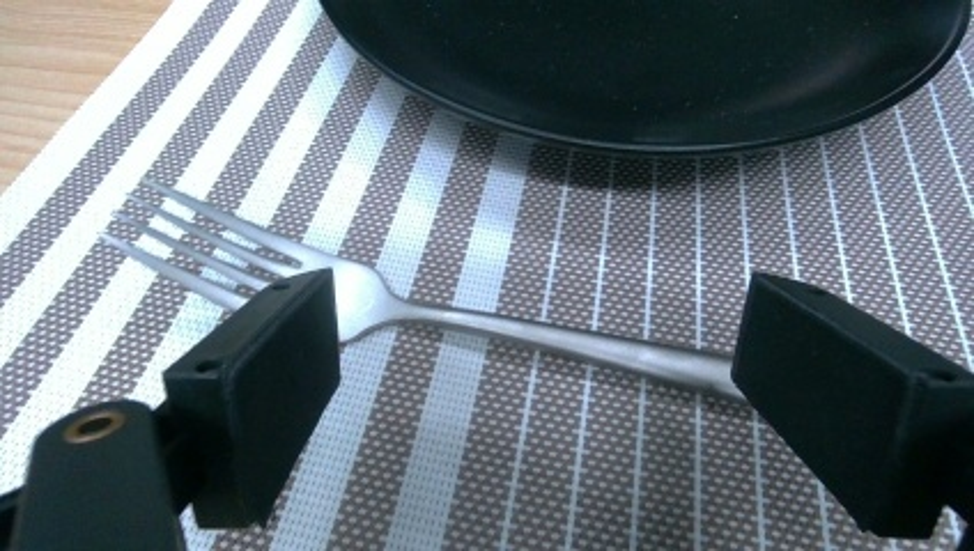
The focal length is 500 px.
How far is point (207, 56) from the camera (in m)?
0.177
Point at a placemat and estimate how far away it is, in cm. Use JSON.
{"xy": [492, 446], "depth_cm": 10.8}
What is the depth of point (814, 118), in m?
0.129
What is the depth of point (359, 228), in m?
0.138
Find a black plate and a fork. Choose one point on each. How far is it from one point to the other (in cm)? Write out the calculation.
Black plate: pixel (630, 74), depth ≈ 16.0 cm
Fork: pixel (694, 370), depth ≈ 11.2 cm
Difference in the image plane ≈ 8.6 cm
Depth difference = 16.0 - 11.2 = 4.8 cm
Distance = √(difference in the image plane² + depth difference²) = √(8.6² + 4.8²) = 9.8 cm
